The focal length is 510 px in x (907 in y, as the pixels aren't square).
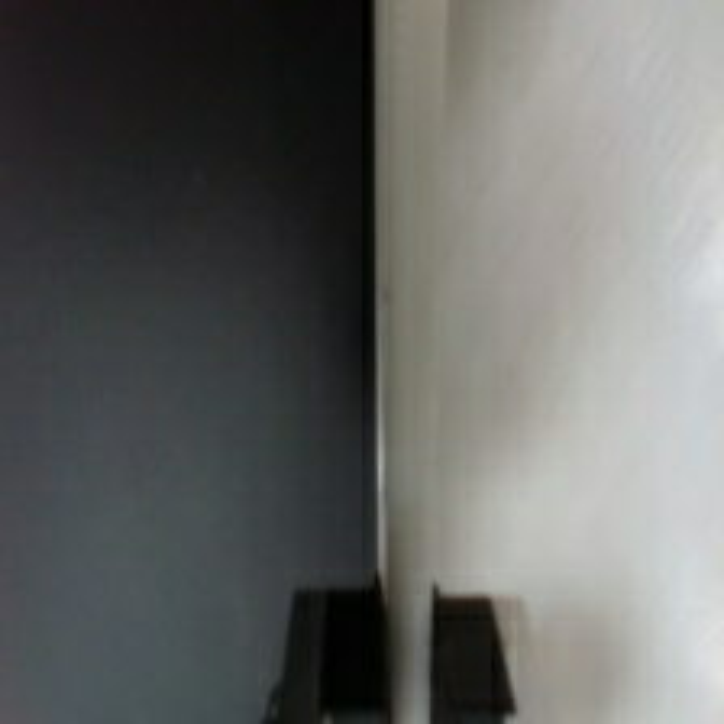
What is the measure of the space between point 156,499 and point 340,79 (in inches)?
2.39

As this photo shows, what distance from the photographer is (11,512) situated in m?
0.105

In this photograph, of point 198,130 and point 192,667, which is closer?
point 198,130

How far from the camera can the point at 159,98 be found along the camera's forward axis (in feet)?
0.288

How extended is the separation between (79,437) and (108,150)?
34 millimetres

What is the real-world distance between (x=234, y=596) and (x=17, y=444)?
46 millimetres

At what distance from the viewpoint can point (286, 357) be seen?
9.9 centimetres

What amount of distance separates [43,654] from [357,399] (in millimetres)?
78

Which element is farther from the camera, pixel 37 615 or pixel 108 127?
pixel 37 615

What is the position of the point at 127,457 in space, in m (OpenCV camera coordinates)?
(-0.048, 0.011, 0.103)

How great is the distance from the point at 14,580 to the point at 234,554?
0.047 m

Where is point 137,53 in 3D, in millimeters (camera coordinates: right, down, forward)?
(-39, -29, 86)

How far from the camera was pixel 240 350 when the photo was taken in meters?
0.098

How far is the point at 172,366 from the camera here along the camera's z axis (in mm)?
98

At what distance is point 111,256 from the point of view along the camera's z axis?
0.093 metres

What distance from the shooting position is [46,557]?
108 mm

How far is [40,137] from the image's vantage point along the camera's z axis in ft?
0.290

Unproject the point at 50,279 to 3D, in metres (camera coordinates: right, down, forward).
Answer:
(-0.058, -0.008, 0.094)

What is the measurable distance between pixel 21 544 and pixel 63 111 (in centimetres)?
5.3

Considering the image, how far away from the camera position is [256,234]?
0.093 meters

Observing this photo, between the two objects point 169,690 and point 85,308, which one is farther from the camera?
point 169,690
